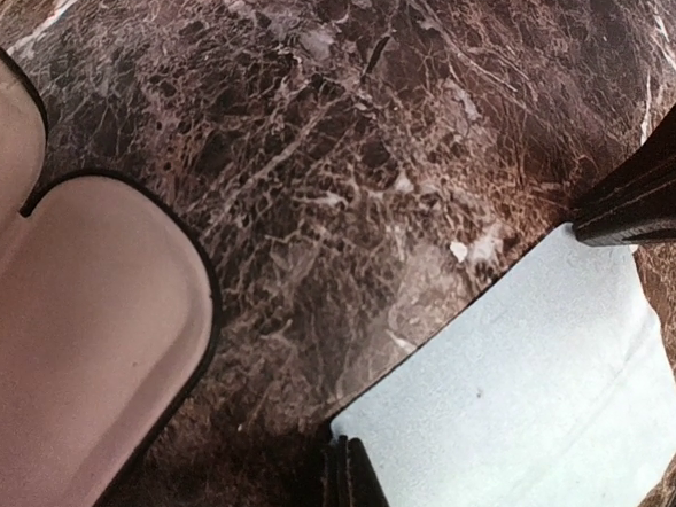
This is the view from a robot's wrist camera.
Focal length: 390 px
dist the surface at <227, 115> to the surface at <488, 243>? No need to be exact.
Approximately 84 mm.
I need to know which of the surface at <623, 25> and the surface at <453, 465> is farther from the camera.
Farther: the surface at <623, 25>
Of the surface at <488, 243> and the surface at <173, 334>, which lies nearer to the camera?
Going with the surface at <173, 334>.
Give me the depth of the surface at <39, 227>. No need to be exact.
Roughly 76 mm from the viewpoint.
